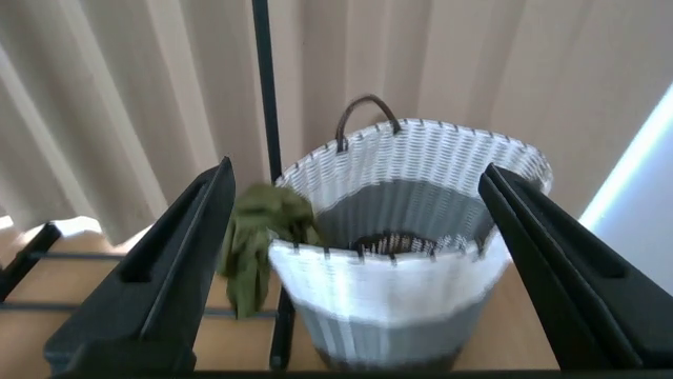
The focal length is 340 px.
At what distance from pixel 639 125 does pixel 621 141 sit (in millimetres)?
44

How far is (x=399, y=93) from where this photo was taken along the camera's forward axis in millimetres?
744

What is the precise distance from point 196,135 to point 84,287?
0.471 meters

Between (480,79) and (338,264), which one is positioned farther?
(480,79)

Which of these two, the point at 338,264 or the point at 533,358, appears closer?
the point at 338,264

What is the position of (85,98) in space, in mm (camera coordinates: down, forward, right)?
(-193, 720, -533)

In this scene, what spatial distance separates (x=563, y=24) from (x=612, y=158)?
1.180 ft

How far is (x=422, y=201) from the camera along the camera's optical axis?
0.813m

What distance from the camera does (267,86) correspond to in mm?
609

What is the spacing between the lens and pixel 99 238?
37.06 inches

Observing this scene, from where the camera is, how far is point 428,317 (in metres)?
0.493

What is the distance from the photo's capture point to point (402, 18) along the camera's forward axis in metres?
0.653

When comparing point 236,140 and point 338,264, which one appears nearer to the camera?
point 338,264

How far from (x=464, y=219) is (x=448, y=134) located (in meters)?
0.199

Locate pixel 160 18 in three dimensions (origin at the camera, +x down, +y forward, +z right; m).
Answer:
(-0.318, 0.633, -0.328)

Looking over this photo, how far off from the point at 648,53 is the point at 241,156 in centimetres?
89.1

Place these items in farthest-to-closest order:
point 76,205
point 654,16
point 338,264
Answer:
point 76,205
point 654,16
point 338,264

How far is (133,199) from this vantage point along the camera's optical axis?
90.4 cm

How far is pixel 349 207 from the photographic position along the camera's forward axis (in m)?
0.750

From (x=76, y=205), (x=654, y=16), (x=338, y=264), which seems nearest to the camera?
(x=338, y=264)

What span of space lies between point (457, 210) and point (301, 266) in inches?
17.93

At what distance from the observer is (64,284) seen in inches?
32.81

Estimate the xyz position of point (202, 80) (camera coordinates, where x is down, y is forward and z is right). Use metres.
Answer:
(-0.236, 0.742, -0.290)
